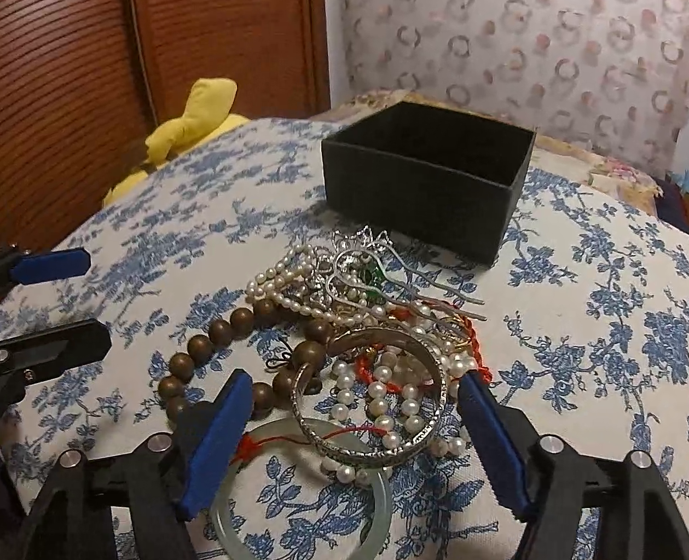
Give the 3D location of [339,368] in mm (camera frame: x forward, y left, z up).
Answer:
(153, 3, -41)

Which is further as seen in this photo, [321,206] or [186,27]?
[186,27]

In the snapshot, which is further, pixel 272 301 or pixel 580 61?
pixel 580 61

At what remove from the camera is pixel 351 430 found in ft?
0.428

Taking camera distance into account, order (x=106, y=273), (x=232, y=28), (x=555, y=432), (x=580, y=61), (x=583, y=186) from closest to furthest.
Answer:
1. (x=555, y=432)
2. (x=106, y=273)
3. (x=583, y=186)
4. (x=232, y=28)
5. (x=580, y=61)

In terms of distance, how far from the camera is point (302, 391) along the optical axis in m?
0.136

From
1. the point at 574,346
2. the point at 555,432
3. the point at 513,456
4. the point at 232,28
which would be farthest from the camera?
the point at 232,28

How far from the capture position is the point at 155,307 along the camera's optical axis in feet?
0.631

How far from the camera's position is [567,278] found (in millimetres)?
186

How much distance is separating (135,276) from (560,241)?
1.035 ft

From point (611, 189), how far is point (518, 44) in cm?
117.3

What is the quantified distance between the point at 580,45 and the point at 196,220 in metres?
2.076

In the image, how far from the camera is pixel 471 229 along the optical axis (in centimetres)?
18.8

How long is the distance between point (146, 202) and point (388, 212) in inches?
9.80

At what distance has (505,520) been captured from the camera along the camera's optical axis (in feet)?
0.318

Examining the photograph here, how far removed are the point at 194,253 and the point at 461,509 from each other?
227 mm

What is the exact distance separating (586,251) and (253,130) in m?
0.410

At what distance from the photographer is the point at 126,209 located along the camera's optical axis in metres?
0.295

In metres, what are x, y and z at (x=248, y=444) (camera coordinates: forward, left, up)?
(0.123, 0.040, -0.067)

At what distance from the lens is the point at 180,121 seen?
0.551 metres

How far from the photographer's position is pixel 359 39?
71.57 inches

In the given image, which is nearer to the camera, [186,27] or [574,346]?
[574,346]

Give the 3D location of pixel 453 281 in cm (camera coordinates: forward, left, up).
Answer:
(19.1, -6.4, 0.0)
